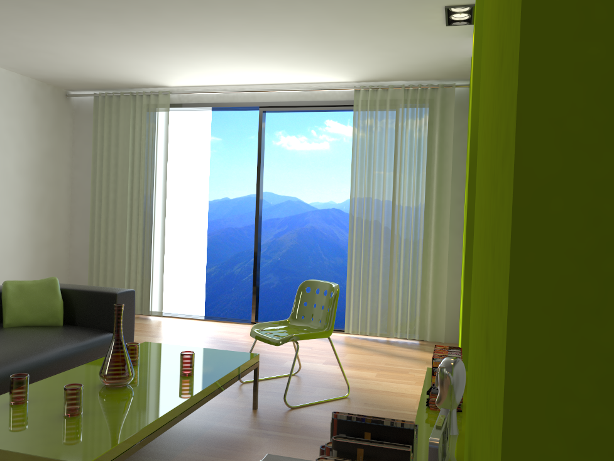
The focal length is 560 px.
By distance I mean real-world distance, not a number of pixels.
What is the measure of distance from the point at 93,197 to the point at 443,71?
4.22 meters

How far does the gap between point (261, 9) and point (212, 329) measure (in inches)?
132

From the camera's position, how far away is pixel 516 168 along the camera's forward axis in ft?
1.37

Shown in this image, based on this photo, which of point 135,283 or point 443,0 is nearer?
point 443,0

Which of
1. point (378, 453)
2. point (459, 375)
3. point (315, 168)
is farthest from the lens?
point (315, 168)

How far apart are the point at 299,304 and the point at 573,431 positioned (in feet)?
12.3

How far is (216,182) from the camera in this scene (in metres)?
12.2

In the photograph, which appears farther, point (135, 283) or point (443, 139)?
point (135, 283)

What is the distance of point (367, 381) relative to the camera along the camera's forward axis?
4196mm

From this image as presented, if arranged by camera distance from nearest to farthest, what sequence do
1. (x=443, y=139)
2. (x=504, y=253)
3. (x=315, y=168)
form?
(x=504, y=253) < (x=443, y=139) < (x=315, y=168)

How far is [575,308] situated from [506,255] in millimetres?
68

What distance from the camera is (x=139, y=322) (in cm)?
610

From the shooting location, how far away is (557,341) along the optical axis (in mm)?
410

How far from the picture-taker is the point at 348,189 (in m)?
12.2

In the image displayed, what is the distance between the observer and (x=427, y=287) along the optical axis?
562cm

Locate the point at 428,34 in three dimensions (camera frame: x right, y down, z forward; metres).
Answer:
(0.92, -1.48, 4.21)

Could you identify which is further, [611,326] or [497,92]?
[497,92]

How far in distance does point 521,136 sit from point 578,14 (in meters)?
0.09

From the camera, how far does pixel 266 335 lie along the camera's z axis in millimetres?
3749

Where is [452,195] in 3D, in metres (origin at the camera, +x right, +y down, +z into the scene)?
(1.48, -0.36, 5.65)

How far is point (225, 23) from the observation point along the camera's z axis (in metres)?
4.16

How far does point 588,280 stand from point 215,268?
476 inches

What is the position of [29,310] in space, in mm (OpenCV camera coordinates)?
(-1944, 559, 3910)
